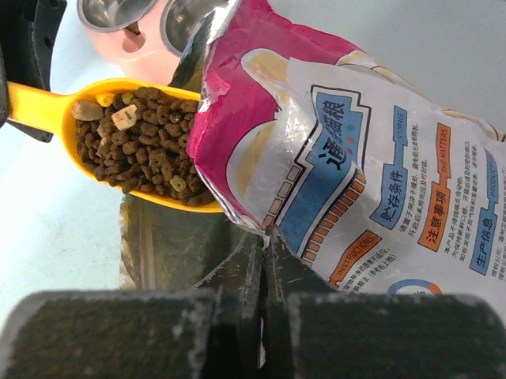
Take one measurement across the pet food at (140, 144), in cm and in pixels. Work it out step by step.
Real span ~ 5.6 cm
Edges: (133, 93), (148, 193)
Span in the image = sqrt((148 - 133)**2 + (193 - 93)**2) = 101 px
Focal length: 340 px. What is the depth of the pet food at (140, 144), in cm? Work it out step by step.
Depth = focal length * real span / span in the image = 340 * 5.6 / 101 = 18.9 cm
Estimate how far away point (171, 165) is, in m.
0.170
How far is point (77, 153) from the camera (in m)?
0.188
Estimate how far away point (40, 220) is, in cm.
45.5
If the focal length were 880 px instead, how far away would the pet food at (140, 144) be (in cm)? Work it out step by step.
Depth = focal length * real span / span in the image = 880 * 5.6 / 101 = 48.8 cm
